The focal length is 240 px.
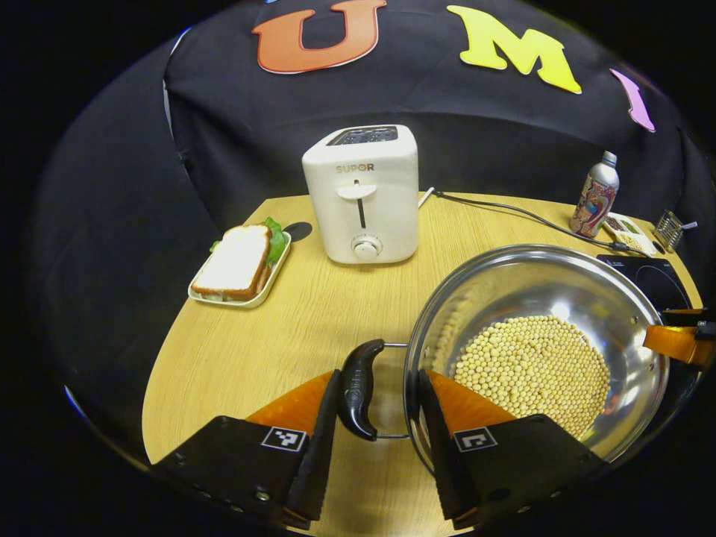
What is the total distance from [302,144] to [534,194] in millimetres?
576

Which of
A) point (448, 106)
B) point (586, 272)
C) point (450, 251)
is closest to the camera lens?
point (586, 272)

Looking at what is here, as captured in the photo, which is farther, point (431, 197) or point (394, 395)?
point (431, 197)

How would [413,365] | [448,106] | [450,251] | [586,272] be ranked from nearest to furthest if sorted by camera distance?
[413,365]
[586,272]
[450,251]
[448,106]

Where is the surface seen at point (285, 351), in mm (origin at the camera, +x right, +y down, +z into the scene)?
(-75, 93, 217)

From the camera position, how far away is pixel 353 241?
254mm

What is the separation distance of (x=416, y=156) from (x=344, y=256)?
14.6 centimetres

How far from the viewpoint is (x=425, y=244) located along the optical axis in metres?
0.308

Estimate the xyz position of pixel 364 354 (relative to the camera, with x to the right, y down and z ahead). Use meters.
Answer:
(0.003, 0.064, 0.148)

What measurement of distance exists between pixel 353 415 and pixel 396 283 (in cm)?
17.8

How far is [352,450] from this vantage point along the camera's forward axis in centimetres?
13.9

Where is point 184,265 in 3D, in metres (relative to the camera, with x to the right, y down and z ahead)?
(-0.471, -0.013, 0.520)

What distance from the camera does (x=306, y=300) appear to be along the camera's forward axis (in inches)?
10.30

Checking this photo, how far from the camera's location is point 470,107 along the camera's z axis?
346 millimetres

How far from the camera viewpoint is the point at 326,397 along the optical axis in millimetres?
110

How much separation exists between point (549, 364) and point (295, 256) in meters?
0.332

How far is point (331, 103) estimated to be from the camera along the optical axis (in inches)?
14.77

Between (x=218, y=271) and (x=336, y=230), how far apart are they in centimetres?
16.2

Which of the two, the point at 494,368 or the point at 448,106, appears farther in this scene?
the point at 448,106

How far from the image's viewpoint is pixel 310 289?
0.895ft

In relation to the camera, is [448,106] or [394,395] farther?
[448,106]

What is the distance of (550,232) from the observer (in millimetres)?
296

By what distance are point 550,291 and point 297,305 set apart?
0.277 metres
